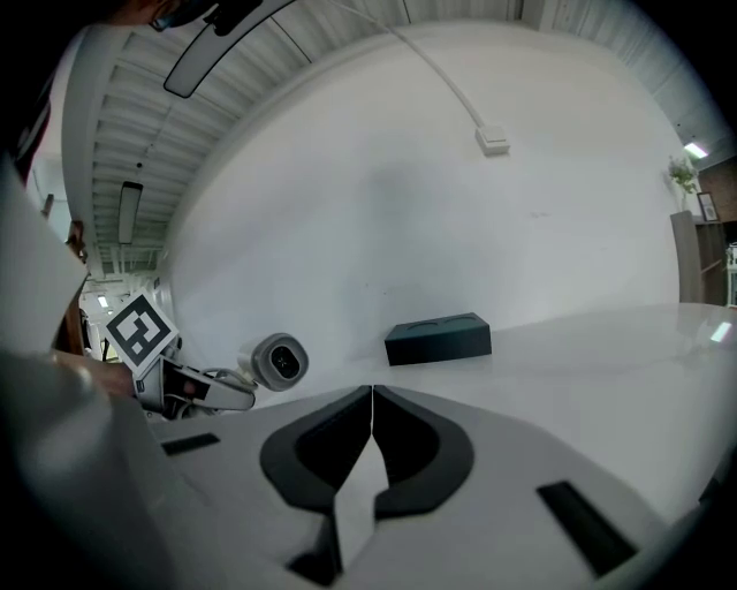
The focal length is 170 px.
point (390, 204) camera distance (mm): 517
farther item, point (422, 324) vs point (266, 264): point (266, 264)
point (488, 261) distance from viewpoint (mm): 435
point (489, 250) distance from point (422, 324) (mm): 290
depth at point (489, 264) (mm): 435
point (484, 202) depth estimate (mm): 421
